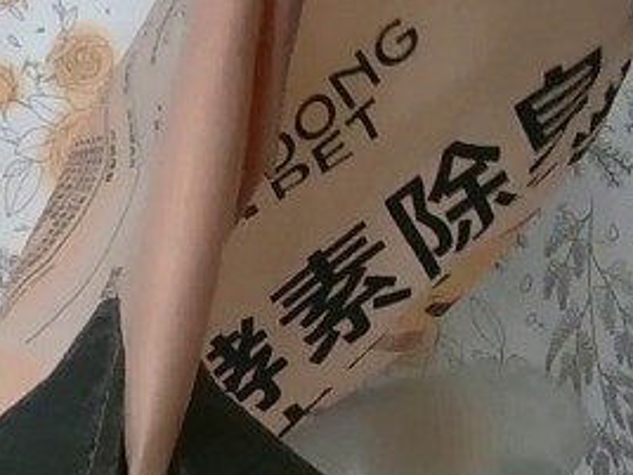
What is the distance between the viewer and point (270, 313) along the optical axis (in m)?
0.163

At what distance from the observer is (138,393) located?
0.095 metres

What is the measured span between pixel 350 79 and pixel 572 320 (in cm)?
23.2

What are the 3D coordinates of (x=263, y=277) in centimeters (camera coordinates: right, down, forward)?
(-0.9, 0.7, 15.8)

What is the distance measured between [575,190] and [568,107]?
19.9cm

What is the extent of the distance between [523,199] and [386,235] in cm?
3.2

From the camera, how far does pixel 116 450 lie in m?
0.089

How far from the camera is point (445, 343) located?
1.169 feet

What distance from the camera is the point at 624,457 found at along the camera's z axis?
0.346 metres

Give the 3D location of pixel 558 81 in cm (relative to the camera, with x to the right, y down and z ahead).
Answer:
(4.2, -2.7, 17.1)

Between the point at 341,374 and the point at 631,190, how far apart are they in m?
0.218

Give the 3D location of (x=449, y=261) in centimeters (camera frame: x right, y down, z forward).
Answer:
(2.4, 0.4, 18.0)

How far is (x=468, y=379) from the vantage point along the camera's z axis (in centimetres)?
35.3

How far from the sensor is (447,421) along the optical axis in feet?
1.147

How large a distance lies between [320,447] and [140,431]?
0.861 ft

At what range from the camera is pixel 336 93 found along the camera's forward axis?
5.86 inches

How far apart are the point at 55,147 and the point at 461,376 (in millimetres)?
186

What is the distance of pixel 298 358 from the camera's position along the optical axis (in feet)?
0.568
